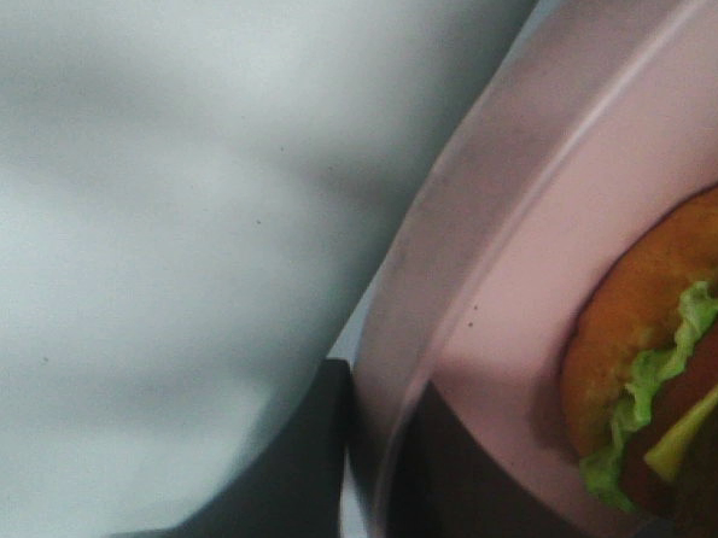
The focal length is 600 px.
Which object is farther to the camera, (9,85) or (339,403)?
(9,85)

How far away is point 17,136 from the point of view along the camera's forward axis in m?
0.15

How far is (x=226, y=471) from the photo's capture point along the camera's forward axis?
23.1 centimetres

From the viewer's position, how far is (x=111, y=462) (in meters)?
0.21

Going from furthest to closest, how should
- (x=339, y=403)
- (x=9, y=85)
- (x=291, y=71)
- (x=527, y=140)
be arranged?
(x=291, y=71) → (x=9, y=85) → (x=339, y=403) → (x=527, y=140)

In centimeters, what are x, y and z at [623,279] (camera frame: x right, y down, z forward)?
(6.4, 0.2, 14.6)

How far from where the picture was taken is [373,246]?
0.687 feet

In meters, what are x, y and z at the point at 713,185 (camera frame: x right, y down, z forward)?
(0.084, -0.020, 0.142)

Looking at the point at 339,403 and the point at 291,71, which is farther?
the point at 291,71

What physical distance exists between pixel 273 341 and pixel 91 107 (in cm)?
9.6

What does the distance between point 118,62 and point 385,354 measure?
105 mm

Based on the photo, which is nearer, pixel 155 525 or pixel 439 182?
pixel 439 182

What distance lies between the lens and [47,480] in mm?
198

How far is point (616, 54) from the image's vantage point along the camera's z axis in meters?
0.07

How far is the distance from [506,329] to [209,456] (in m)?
0.13

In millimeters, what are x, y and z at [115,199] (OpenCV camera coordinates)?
(-66, -19, 164)

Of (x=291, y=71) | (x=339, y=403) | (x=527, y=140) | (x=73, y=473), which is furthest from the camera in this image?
(x=73, y=473)

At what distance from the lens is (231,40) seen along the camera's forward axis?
0.16 metres

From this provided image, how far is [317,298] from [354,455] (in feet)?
0.36

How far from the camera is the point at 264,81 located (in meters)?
0.17

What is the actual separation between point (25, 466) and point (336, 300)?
10.9 cm

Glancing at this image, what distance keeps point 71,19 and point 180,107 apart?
0.103 feet

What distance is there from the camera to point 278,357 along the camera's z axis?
0.21m
